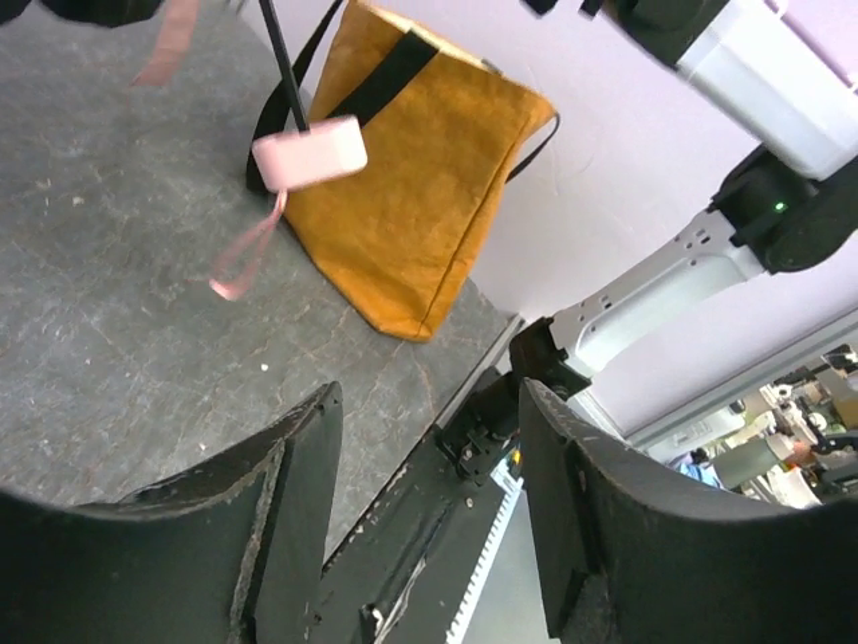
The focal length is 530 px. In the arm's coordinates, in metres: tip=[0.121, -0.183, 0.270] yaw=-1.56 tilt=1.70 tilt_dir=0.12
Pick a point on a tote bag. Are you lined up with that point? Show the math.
Tote bag: at (402, 201)
Where the gripper would land if lowered vertically: below the image
Offset right in the image ≈ 0.069 m
Offset up in the image ≈ 0.412 m
Image right, in the arm's axes = (cos(yaw), sin(yaw)) = (cos(-1.56), sin(-1.56)) = (0.011, -1.000)
Image up, in the arm's axes = (-sin(yaw), cos(yaw)) = (1.000, 0.011)
Move = offset right × image right + offset up × image up = 0.069 × (0.011, -1.000) + 0.412 × (1.000, 0.011) = (0.413, -0.064) m
Goal = tip + move = (0.121, -0.183) + (0.413, -0.064) = (0.534, -0.247) m
Distance to move = √(0.413² + (-0.064)²) = 0.418 m
Lined up (within 0.02 m)? 0.418 ≥ 0.02, so no
